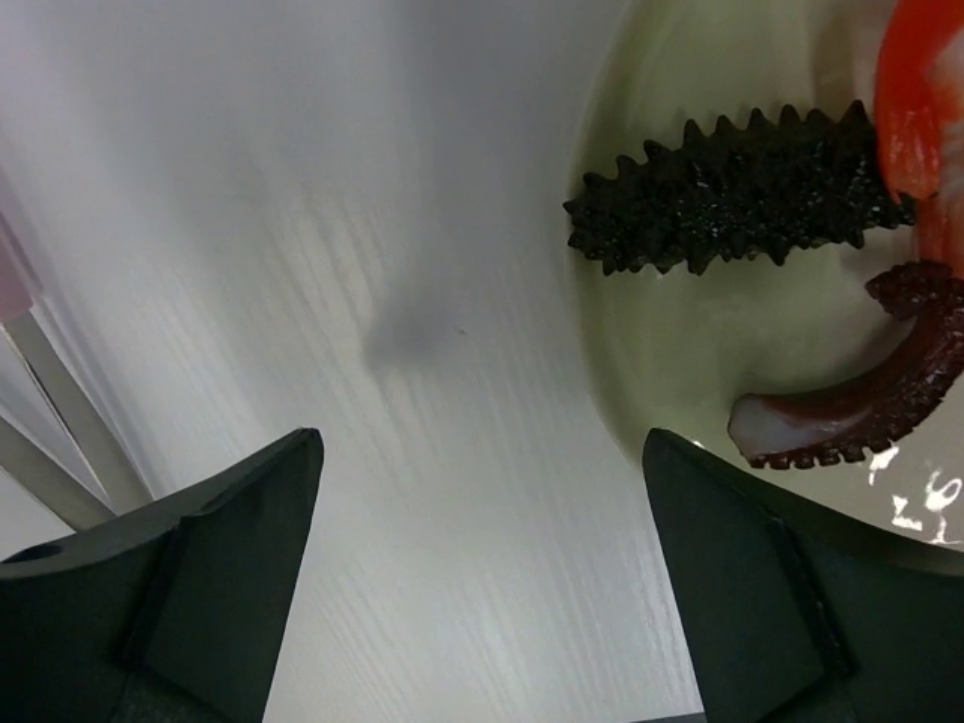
Operator: Ignoring left-right and up-down, how far ahead of the fingers along the approach axis is the plate at pixel (678, 342)?
Robot: 0.026 metres
Operator: How far do I need to slide sideways to line up with the plate at pixel (678, 342)?
Robot: 0.053 metres to the right
